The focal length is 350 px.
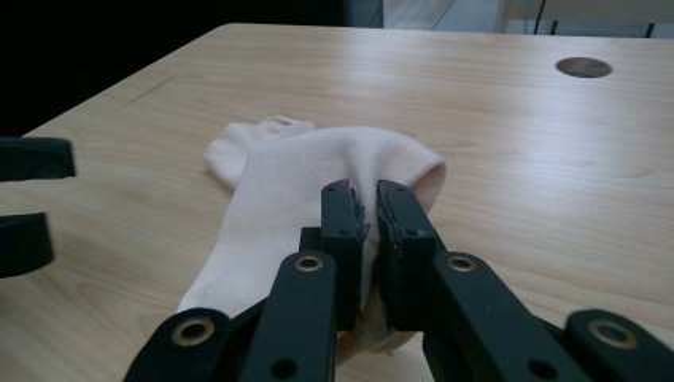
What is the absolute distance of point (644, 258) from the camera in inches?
7.57

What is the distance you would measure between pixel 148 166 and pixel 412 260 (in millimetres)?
311

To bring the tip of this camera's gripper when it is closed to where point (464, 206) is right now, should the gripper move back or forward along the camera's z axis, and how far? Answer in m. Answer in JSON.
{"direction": "forward", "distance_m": 0.124}

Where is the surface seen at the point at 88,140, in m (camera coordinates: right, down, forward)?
(-0.264, -0.053, 0.365)

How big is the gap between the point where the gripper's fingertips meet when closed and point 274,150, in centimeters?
4.2

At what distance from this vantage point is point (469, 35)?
0.450 meters

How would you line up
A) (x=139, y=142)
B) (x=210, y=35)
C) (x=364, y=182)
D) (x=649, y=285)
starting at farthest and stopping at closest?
(x=210, y=35)
(x=139, y=142)
(x=649, y=285)
(x=364, y=182)

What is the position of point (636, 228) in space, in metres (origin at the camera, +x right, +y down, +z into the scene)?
(0.181, 0.023, 0.207)

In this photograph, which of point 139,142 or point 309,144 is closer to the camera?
point 309,144

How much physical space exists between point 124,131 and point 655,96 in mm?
515

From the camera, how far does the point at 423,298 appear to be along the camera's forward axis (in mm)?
75

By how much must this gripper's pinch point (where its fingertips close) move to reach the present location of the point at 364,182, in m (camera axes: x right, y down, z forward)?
(-0.001, -0.009, -0.012)

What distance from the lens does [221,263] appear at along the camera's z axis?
0.385ft

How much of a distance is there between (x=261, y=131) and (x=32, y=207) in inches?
8.05

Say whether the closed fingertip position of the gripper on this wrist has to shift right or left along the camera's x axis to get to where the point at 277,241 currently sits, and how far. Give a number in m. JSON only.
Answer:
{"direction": "left", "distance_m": 0.028}

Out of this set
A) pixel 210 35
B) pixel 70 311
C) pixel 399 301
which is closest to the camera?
pixel 399 301

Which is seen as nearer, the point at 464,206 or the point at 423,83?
the point at 464,206

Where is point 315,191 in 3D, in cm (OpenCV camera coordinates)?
(-0.7, 0.0, 11.2)

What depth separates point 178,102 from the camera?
1.326ft

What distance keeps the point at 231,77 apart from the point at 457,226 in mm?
346

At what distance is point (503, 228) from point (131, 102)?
0.432m

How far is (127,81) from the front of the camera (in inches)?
18.57

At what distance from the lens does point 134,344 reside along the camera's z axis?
0.190 m

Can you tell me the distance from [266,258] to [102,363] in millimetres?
146

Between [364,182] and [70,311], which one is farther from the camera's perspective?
[70,311]

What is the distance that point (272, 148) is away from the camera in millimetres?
129

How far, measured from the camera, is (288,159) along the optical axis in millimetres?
121
